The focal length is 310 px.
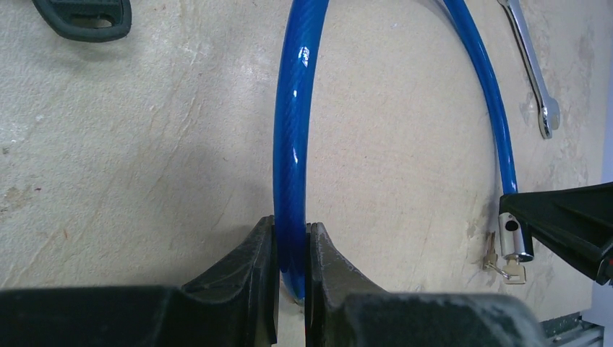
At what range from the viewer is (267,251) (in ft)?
0.340

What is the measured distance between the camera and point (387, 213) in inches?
8.55

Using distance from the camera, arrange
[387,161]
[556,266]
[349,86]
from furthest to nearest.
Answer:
[556,266] → [387,161] → [349,86]

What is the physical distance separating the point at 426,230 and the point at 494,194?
11.8 cm

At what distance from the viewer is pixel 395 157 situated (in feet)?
0.723

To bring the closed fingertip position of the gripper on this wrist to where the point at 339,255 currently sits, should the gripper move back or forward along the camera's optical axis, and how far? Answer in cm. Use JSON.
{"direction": "back", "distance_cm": 5.1}

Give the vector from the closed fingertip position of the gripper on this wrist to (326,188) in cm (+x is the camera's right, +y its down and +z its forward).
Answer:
(1.7, -1.7, 3.7)

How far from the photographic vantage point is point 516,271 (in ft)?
0.911

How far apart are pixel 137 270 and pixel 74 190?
40mm

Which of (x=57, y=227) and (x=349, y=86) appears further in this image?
(x=349, y=86)

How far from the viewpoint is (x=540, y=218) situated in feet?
0.851

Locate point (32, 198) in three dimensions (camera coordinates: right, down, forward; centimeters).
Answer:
(-9.8, 0.8, 10.8)

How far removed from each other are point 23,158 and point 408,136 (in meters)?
0.212

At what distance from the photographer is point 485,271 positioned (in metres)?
0.306

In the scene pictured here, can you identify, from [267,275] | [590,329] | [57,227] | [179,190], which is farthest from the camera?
[590,329]

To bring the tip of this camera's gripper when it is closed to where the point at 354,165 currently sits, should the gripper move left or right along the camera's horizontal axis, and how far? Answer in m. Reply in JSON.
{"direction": "right", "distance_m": 0.035}

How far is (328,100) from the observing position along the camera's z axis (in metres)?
0.184

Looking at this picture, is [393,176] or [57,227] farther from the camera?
[393,176]

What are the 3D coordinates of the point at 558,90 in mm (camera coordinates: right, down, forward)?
(334, -115, 415)

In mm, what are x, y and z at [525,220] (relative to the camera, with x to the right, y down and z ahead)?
(186, 38, 267)

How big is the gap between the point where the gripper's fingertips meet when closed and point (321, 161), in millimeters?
49

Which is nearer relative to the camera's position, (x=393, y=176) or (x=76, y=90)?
(x=76, y=90)

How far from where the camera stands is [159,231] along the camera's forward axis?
0.132m

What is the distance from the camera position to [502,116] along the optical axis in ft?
0.972

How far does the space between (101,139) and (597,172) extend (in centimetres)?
72.0

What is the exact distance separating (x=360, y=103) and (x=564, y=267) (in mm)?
456

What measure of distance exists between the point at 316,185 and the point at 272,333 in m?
0.095
